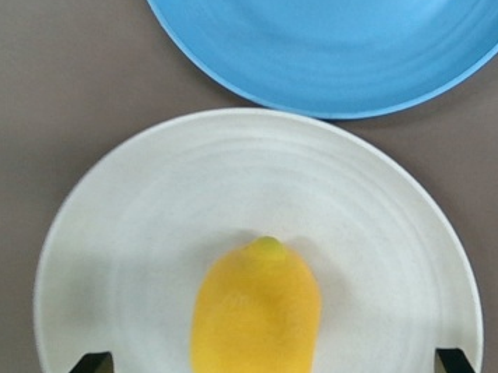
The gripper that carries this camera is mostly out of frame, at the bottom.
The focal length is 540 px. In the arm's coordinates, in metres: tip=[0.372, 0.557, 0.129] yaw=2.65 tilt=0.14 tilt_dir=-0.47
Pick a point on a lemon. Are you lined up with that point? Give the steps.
Lemon: pixel (256, 315)
Where the gripper would land: (319, 252)
Offset right in the picture: about -0.024 m
Offset up in the picture: about -0.017 m
Picture right, in the arm's axes = (cos(yaw), sin(yaw)) = (cos(2.65), sin(2.65)) = (-0.882, 0.472)
Picture up, in the arm's axes = (-sin(yaw), cos(yaw)) = (-0.472, -0.882)
Move = offset right * picture right + offset up * picture up = -0.024 * (-0.882, 0.472) + (-0.017) * (-0.472, -0.882) = (0.029, 0.004) m
Goal = tip + move = (0.372, 0.557) + (0.029, 0.004) = (0.401, 0.561) m
Length of the move = sqrt(0.029^2 + 0.004^2) = 0.029 m
Lined up (within 0.02 m)? 0.029 >= 0.02, so no
